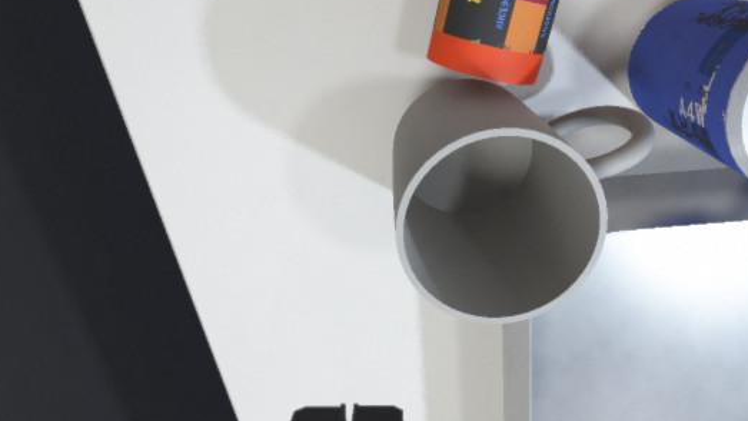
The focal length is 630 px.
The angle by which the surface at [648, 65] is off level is 90°.
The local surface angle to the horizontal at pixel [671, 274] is 0°.
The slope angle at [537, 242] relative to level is 89°.
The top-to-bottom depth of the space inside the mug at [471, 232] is 107 millimeters.
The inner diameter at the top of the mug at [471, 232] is 81 millimeters.
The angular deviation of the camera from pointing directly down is 23°.
